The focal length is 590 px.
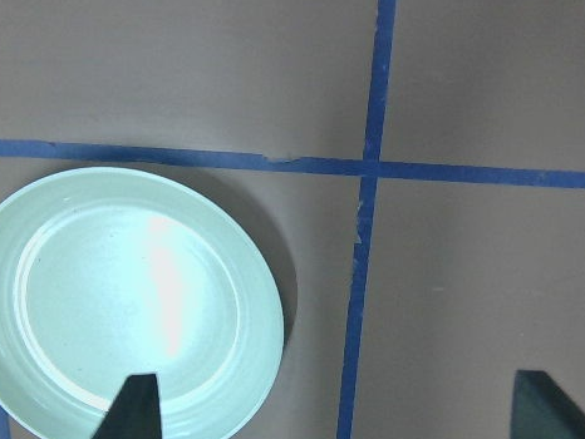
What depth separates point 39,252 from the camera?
358 mm

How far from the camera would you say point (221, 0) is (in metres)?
0.323

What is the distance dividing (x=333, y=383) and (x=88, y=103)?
0.759ft

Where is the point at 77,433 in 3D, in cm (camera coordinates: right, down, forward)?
(-14.3, 14.2, 38.2)

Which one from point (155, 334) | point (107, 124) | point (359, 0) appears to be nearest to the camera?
point (359, 0)

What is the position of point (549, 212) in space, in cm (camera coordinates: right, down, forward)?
(15.2, -0.4, 34.9)

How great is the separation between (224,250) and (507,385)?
0.678 feet

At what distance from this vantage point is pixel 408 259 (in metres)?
0.360

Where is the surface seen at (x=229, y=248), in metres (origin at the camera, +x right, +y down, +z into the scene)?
(-0.038, 0.018, 0.347)

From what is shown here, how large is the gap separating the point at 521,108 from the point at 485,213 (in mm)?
63

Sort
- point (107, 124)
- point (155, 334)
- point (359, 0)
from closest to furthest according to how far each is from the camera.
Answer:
point (359, 0), point (107, 124), point (155, 334)

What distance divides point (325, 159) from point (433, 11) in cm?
9.8

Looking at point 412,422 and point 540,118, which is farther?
point 412,422

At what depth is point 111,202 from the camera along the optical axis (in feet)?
1.131

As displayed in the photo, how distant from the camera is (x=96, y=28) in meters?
0.329

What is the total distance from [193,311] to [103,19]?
0.178 meters

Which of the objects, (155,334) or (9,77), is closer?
(9,77)

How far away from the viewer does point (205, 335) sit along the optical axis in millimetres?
371

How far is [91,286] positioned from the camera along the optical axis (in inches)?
14.36

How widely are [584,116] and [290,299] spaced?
0.201 meters

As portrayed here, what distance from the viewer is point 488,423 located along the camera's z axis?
39.0 centimetres

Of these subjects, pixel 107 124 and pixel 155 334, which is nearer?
pixel 107 124

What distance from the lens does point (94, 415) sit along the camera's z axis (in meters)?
0.387
